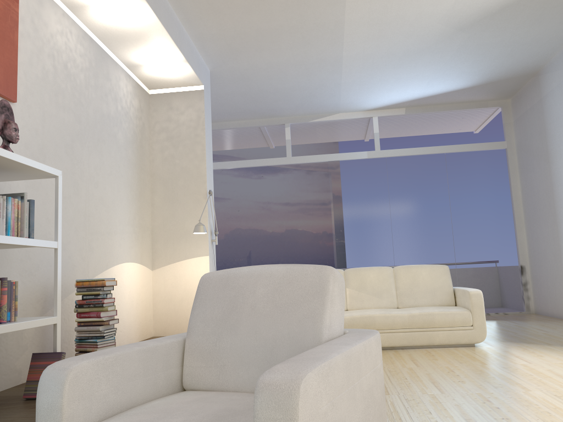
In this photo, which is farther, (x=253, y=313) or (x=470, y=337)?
(x=470, y=337)

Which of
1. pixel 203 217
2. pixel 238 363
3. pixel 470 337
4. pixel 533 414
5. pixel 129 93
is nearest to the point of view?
pixel 238 363

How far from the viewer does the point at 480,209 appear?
321 inches

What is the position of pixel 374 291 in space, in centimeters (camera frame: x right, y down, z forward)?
(107, 93, 562)

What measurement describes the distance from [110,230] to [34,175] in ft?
6.03

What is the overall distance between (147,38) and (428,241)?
18.0ft

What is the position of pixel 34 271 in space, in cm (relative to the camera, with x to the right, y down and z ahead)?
(-181, 44, 358)

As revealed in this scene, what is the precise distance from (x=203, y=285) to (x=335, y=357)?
2.79 ft

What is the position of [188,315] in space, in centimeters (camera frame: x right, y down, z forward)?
(-110, 124, 581)

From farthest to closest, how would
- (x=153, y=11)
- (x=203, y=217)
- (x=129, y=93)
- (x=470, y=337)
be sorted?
(x=203, y=217) → (x=129, y=93) → (x=470, y=337) → (x=153, y=11)

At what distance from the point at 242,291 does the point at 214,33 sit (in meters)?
4.32

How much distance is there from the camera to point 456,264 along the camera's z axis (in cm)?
808

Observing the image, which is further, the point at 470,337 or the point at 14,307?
the point at 470,337

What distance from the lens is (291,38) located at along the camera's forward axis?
5.77m

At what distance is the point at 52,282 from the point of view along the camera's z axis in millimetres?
3793

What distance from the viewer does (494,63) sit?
6774mm

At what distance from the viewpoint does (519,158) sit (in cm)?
805

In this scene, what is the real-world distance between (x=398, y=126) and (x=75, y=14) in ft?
20.8

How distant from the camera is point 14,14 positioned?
3.47 metres

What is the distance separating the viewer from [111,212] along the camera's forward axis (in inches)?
193

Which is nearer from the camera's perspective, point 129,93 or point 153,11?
point 153,11

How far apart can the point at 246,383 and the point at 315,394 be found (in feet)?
2.08

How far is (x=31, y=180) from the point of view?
11.8 ft
